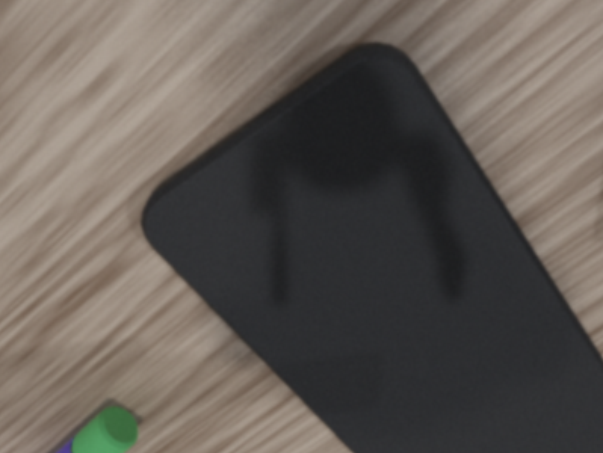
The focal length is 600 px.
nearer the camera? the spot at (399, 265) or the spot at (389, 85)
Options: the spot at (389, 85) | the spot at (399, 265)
the spot at (389, 85)
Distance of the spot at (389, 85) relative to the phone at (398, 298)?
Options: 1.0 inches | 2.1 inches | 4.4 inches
2.1 inches
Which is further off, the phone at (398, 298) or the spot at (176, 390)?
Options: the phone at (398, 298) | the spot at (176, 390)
the spot at (176, 390)
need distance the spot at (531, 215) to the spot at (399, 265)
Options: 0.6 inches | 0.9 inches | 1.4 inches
1.4 inches
